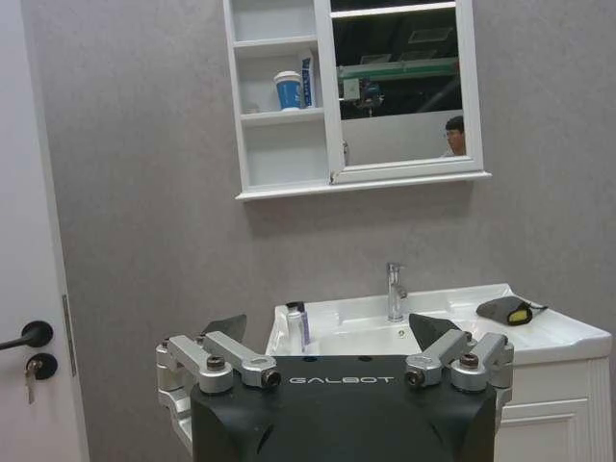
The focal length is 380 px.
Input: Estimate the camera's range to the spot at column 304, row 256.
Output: That's 1290 mm.
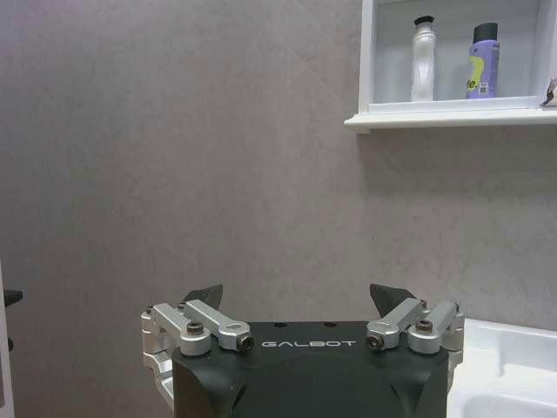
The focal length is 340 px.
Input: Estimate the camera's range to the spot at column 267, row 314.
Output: That's 851 mm.
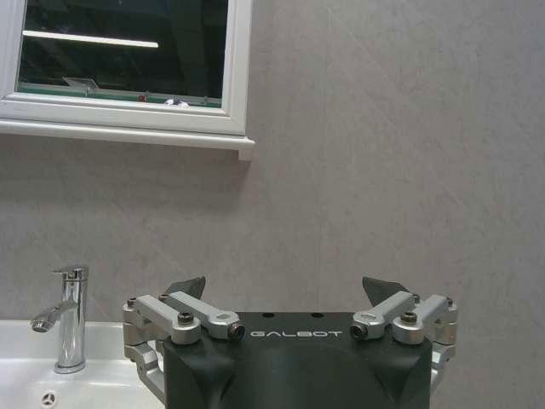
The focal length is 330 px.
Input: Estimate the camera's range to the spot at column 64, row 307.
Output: That's 576 mm.
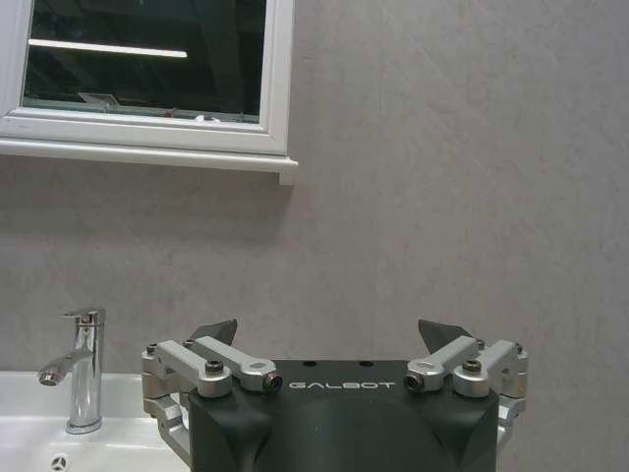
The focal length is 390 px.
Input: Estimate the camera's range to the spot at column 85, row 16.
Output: That's 643 mm.
